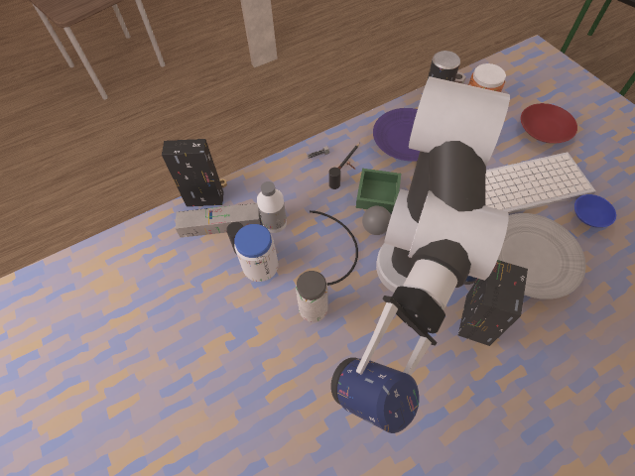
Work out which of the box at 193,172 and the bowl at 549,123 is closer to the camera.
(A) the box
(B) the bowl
A
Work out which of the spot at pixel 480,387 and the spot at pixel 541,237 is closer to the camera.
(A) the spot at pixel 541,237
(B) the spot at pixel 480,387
B
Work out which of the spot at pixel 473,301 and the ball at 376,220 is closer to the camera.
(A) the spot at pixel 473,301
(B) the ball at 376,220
A
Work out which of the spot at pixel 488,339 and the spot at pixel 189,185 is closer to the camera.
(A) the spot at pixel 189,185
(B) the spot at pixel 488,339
B
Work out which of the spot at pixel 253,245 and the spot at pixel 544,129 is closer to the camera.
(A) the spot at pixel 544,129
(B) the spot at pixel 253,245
B
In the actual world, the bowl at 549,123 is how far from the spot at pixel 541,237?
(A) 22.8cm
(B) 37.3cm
B
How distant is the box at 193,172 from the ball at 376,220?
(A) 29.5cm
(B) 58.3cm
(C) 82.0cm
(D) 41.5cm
D
